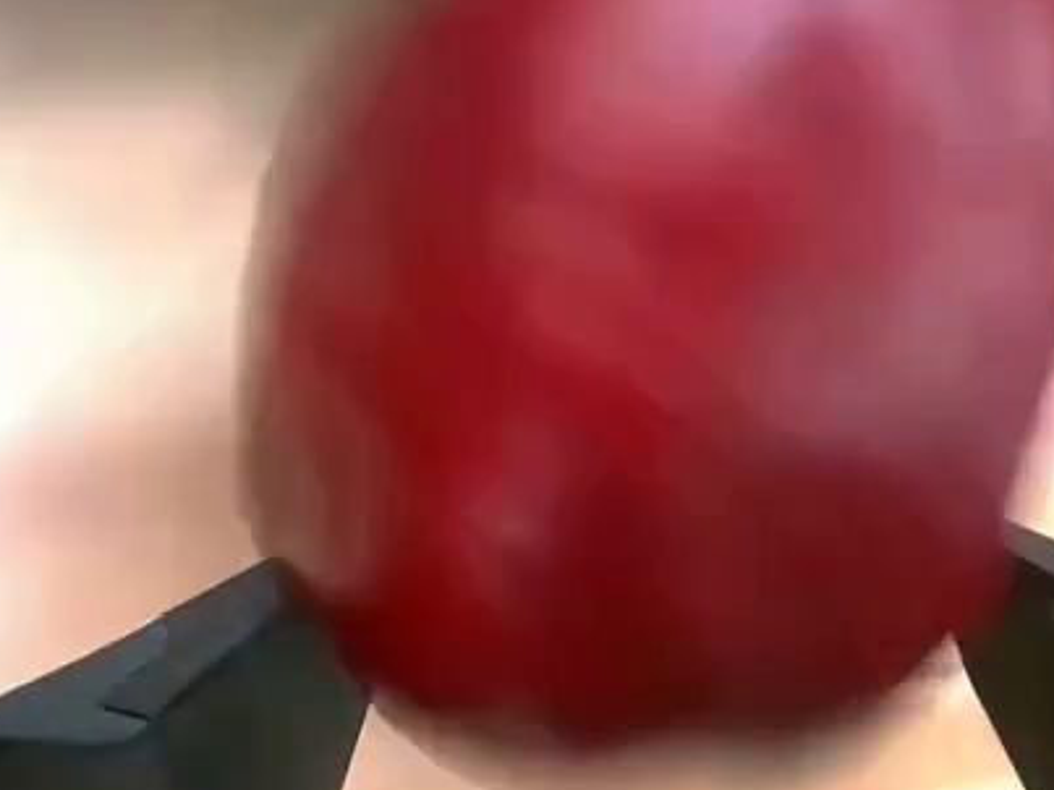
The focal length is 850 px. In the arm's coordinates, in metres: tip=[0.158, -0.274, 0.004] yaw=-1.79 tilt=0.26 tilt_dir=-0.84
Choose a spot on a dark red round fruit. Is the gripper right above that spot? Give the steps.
Dark red round fruit: at (665, 323)
Where the gripper would land: (684, 547)
Offset right in the picture ≈ -0.011 m
Offset up in the picture ≈ 0.030 m
Picture right, in the arm's axes = (cos(yaw), sin(yaw)) = (cos(-1.79), sin(-1.79)) = (-0.217, -0.976)
Picture up, in the arm's axes = (-sin(yaw), cos(yaw)) = (0.976, -0.217)
Move = offset right · picture right + offset up · picture up = -0.011 · (-0.217, -0.976) + 0.030 · (0.976, -0.217) = (0.032, 0.004) m
New position = tip + move = (0.158, -0.274) + (0.032, 0.004) = (0.190, -0.270) m
Distance to move = √(0.032² + 0.004²) = 0.032 m
Lined up (within 0.02 m)? 0.032 ≥ 0.02, so no
